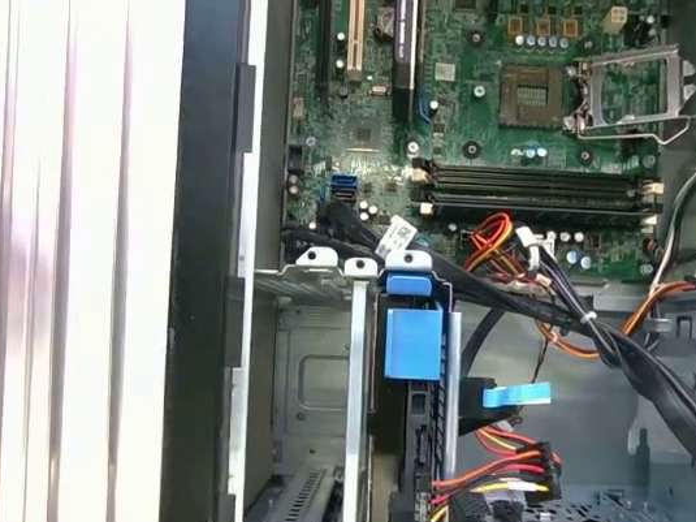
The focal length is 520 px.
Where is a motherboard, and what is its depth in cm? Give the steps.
Position in the image: (445, 113)
Edges: (289, 127), (657, 141)
Size in the image = √((657 - 289)² + (141 - 127)²) = 368 px
Real size ≈ 24.1 cm
Depth = focal length · real size / size in the image = 520 · 24.1 / 368 = 34.1 cm
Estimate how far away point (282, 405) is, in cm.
34.4
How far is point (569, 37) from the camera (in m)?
0.336
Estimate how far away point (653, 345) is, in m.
0.310
